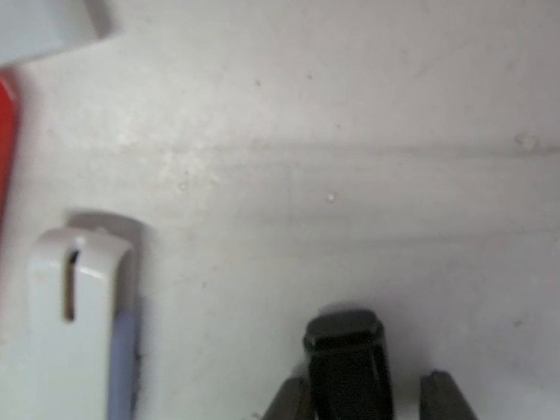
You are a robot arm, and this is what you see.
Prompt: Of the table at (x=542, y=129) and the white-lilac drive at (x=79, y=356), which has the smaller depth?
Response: The table

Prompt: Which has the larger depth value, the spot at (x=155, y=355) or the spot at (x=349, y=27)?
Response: The spot at (x=155, y=355)

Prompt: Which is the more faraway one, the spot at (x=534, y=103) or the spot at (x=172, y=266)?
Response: The spot at (x=172, y=266)

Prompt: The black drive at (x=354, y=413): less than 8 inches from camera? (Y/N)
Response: Y

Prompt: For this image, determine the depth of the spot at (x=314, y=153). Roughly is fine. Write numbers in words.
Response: Three inches

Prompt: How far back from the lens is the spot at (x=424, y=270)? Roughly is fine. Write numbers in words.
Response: Three inches

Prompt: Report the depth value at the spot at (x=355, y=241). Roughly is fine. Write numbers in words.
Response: Three inches

